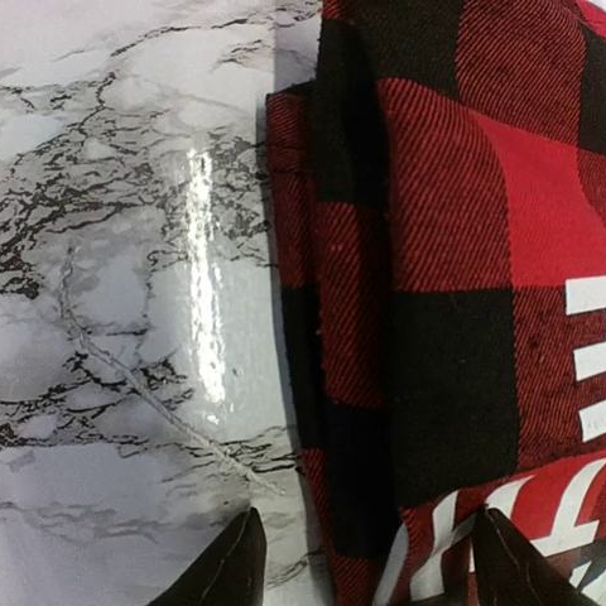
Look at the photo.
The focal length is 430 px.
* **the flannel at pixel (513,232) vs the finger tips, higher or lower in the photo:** higher
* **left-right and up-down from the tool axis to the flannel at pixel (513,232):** 2.7 centimetres right and 6.9 centimetres up
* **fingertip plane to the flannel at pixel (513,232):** 1.3 centimetres
